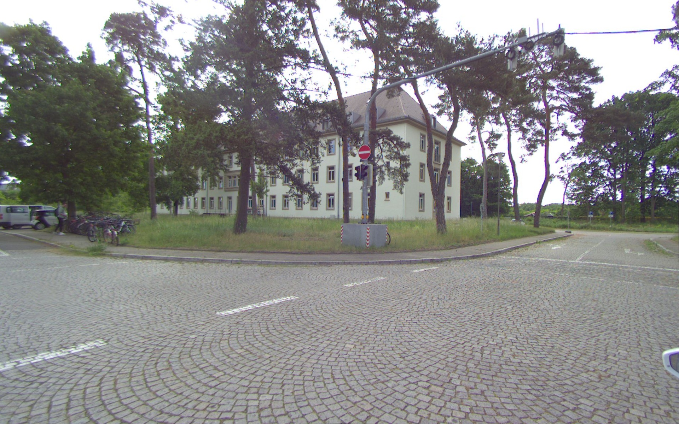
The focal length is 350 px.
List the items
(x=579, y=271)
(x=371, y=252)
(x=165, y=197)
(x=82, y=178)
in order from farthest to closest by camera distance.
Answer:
(x=165, y=197) > (x=82, y=178) > (x=371, y=252) > (x=579, y=271)

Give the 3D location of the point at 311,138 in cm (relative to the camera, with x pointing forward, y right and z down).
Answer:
(2118, -186, -447)

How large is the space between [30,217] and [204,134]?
23971 mm

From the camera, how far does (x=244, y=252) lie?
1222 centimetres

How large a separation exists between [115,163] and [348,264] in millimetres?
21941

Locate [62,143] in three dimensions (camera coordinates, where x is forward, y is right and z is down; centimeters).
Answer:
(2216, -1779, -432)

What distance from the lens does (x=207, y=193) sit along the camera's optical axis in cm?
6555

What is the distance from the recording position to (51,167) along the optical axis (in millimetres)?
22196

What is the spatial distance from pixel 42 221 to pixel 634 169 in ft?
342

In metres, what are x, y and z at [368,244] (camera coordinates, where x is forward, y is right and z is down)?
(13.88, 1.05, 1.15)

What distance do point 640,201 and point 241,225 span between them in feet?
299

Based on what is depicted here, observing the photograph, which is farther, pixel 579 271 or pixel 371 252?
pixel 371 252

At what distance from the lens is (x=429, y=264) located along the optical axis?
10471 millimetres

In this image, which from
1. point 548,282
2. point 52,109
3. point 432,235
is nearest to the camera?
point 548,282

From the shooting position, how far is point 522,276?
8314 mm

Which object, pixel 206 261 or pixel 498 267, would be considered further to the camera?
pixel 206 261

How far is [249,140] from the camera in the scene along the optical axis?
1365 cm

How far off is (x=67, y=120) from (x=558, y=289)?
28.4 metres

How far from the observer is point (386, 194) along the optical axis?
40.5 metres

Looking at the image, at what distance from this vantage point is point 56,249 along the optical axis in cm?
1290

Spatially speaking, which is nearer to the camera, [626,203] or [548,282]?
[548,282]

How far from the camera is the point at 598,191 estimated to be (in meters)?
79.6

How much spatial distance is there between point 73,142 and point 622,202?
93.2 meters
